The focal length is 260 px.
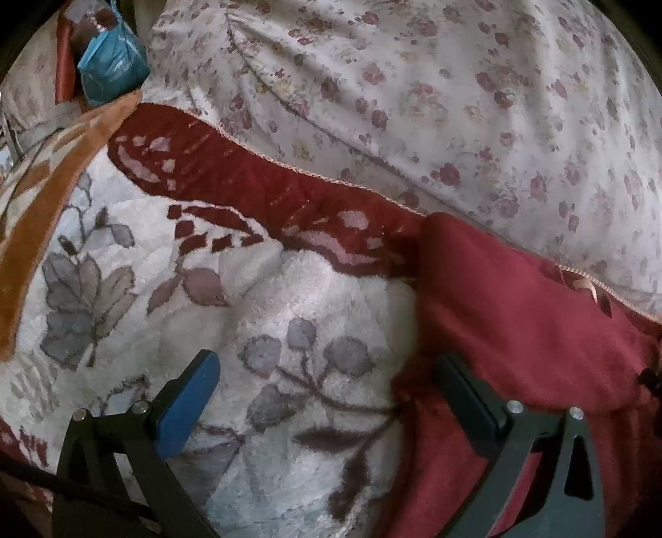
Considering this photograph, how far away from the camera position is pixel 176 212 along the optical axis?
0.231m

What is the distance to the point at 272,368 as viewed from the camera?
0.421 ft

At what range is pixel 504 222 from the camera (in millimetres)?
234

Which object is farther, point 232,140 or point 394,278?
point 232,140

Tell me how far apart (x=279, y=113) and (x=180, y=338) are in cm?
27.4

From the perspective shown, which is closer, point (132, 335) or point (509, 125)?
point (132, 335)

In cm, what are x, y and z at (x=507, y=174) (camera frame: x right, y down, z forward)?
(19.6, -11.1, 20.8)

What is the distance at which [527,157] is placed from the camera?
0.628ft

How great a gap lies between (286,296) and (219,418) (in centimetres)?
8.3

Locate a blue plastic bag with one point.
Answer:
(112,68)

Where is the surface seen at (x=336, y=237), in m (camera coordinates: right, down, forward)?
(0.008, -0.032, 0.199)

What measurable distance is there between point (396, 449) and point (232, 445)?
80 millimetres

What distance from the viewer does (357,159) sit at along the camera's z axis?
26.6cm

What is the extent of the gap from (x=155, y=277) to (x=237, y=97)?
0.261 metres

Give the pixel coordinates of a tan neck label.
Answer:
(586,286)

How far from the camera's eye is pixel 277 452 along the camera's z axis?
0.100 metres

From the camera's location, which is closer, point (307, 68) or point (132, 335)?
point (132, 335)

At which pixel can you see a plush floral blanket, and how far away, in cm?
(257, 315), 14.4 cm

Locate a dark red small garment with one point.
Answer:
[517,327]

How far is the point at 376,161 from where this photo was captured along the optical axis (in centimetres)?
25.8

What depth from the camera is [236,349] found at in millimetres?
128
